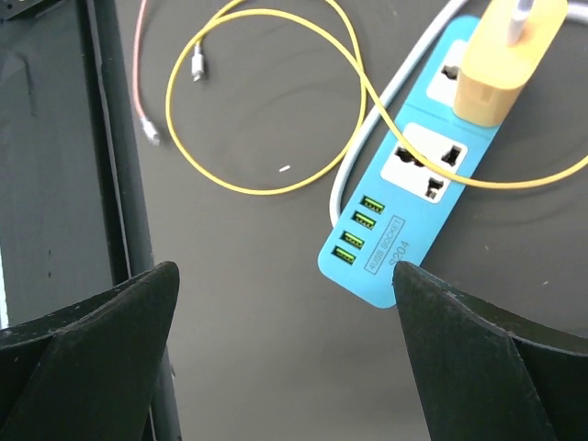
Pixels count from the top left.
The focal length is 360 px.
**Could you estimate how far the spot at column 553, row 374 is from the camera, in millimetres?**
60

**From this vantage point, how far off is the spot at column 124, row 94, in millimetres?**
309

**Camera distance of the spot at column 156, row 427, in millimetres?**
276

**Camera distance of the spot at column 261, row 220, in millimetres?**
252

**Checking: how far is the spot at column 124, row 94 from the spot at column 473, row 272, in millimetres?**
305

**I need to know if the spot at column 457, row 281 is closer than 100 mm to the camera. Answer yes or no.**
no

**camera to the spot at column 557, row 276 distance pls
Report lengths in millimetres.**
196

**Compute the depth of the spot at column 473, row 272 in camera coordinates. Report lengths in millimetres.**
209

